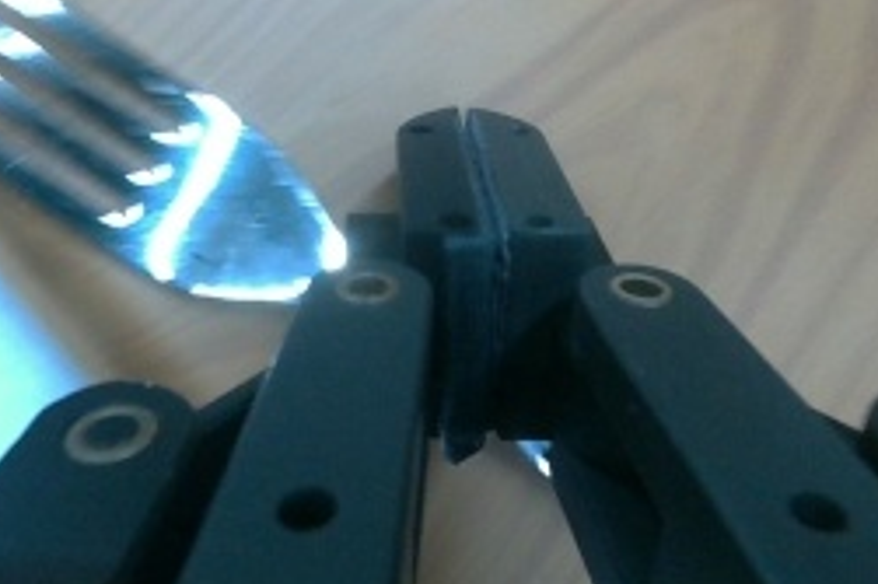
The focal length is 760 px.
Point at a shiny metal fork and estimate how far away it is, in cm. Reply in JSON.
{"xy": [134, 152], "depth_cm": 9.9}
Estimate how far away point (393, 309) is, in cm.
7.6
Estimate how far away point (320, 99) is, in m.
0.10
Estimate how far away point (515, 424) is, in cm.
9.0
